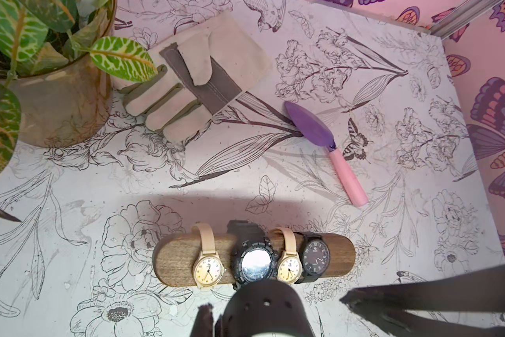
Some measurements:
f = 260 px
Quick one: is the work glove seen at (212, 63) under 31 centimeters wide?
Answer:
Yes
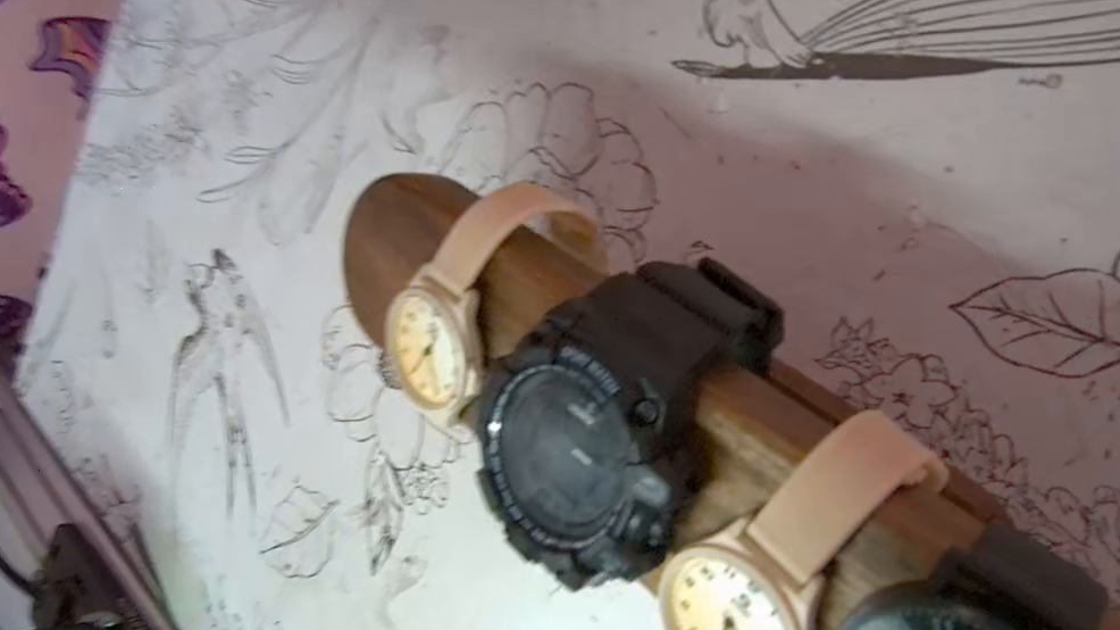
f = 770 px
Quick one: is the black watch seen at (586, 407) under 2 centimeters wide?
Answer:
No
